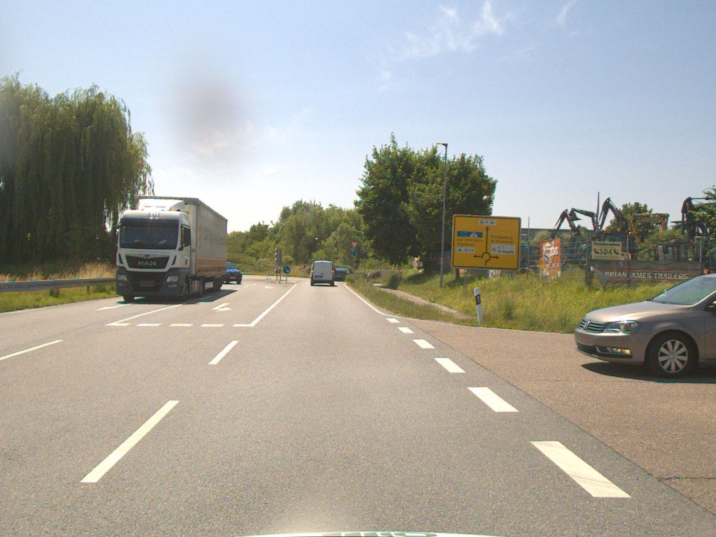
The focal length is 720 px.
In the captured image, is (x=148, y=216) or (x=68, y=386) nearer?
(x=68, y=386)

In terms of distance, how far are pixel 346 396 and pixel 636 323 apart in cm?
436

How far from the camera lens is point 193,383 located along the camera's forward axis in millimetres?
9133

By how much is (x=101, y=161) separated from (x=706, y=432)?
49.7 m

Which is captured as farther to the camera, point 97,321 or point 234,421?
point 97,321

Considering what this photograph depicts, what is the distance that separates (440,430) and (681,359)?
4941 millimetres

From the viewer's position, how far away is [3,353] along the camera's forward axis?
11.7 metres

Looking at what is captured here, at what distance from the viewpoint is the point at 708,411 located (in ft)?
25.1

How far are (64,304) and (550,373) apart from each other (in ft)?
63.3

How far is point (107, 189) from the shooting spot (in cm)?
5215

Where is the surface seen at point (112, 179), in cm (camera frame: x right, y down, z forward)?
(-1755, -607, 5121)

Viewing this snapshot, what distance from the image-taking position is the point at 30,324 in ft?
54.8

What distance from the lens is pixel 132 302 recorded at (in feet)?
88.5

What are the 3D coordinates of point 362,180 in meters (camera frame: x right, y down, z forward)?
(0.33, -6.81, 58.71)

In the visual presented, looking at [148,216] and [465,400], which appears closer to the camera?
[465,400]

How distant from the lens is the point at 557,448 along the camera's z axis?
6207mm

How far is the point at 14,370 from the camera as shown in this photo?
9928 millimetres

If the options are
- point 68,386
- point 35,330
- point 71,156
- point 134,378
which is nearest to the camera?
point 68,386

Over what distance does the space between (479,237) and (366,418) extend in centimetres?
2793

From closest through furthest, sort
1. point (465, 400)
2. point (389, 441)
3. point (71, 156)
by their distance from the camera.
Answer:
point (389, 441) < point (465, 400) < point (71, 156)

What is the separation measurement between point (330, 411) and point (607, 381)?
4.10 meters

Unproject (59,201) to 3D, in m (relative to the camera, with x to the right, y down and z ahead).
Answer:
(-20.50, -4.41, 49.18)

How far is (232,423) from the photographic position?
6.96 m
